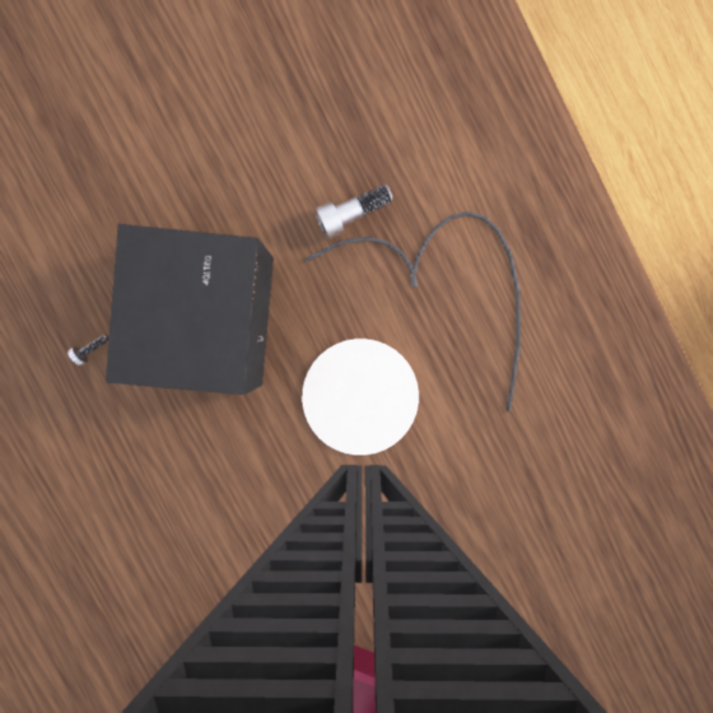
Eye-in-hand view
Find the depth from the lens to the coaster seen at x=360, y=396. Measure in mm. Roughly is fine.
345

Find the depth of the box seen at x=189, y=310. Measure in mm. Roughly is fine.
278

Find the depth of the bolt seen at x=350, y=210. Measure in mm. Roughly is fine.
325

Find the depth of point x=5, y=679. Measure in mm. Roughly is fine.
346

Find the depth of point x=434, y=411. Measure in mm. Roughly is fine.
351

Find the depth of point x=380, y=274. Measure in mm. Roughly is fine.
347

